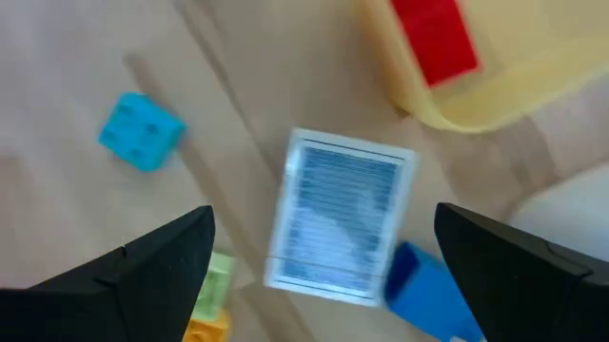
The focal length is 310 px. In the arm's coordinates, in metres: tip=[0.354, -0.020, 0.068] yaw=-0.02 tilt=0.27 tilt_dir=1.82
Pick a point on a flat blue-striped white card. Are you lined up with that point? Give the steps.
Flat blue-striped white card: pixel (339, 218)
Going straight down, the gripper lands at: (331, 192)
Gap right in the image ≈ 0.004 m
Gap up in the image ≈ -0.014 m
Image right, in the arm's axes = (cos(yaw), sin(yaw)) = (cos(-0.02), sin(-0.02)) = (1.000, -0.020)
Image up, in the arm's axes = (-sin(yaw), cos(yaw)) = (0.020, 1.000)
Move = gap right * image right + gap up * image up = 0.004 * (1.000, -0.020) + (-0.014) * (0.020, 1.000) = (0.004, -0.014) m
New position = tip + move = (0.354, -0.020) + (0.004, -0.014) = (0.358, -0.034) m
Length of the move = sqrt(0.004^2 + (-0.014)^2) = 0.015 m
Lined up (within 0.02 m)? 0.015 < 0.02, so yes
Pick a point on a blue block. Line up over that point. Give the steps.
Blue block: pixel (425, 283)
Going straight down, the gripper lands at: (331, 192)
Gap right in the image ≈ 0.049 m
Gap up in the image ≈ -0.045 m
Image right, in the arm's axes = (cos(yaw), sin(yaw)) = (cos(-0.02), sin(-0.02)) = (1.000, -0.020)
Image up, in the arm's axes = (-sin(yaw), cos(yaw)) = (0.020, 1.000)
Move = gap right * image right + gap up * image up = 0.049 * (1.000, -0.020) + (-0.045) * (0.020, 1.000) = (0.048, -0.046) m
New position = tip + move = (0.354, -0.020) + (0.048, -0.046) = (0.402, -0.066) m
Length of the move = sqrt(0.048^2 + (-0.046)^2) = 0.066 m
Lined up to begin with (within 0.02 m)? 0.066 >= 0.02, so no
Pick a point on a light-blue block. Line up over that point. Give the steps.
Light-blue block: pixel (140, 132)
Going straight down, the gripper lands at: (331, 192)
Gap right in the image ≈ -0.102 m
Gap up in the image ≈ 0.032 m
Image right, in the arm's axes = (cos(yaw), sin(yaw)) = (cos(-0.02), sin(-0.02)) = (1.000, -0.020)
Image up, in the arm's axes = (-sin(yaw), cos(yaw)) = (0.020, 1.000)
Move = gap right * image right + gap up * image up = -0.102 * (1.000, -0.020) + 0.032 * (0.020, 1.000) = (-0.101, 0.034) m
New position = tip + move = (0.354, -0.020) + (-0.101, 0.034) = (0.253, 0.014) m
Length of the move = sqrt((-0.101)^2 + 0.034^2) = 0.107 m
Lined up to begin with (within 0.02 m)? 0.107 >= 0.02, so no
